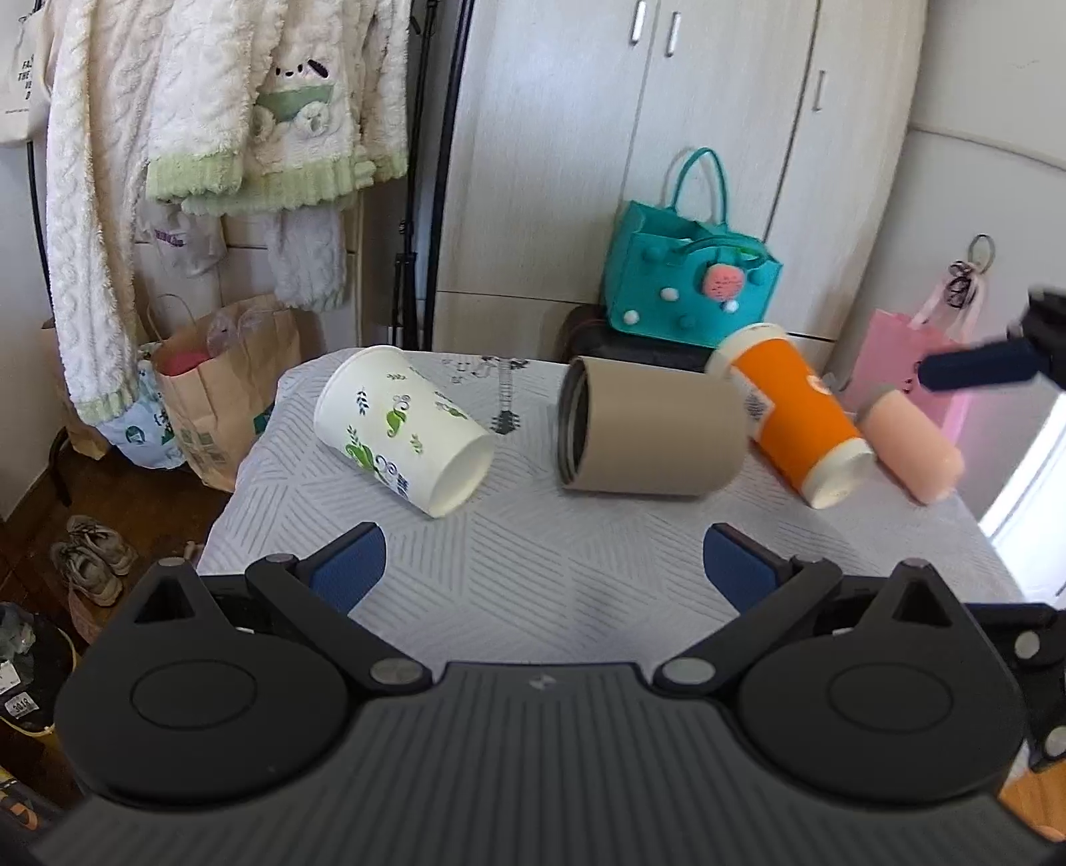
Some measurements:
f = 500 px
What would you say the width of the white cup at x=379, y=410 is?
0.056 m
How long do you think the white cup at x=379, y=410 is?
0.099 m
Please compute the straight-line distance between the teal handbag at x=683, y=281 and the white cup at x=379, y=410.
0.683 m
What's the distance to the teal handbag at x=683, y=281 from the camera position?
0.799 m
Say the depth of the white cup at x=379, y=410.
0.238 m
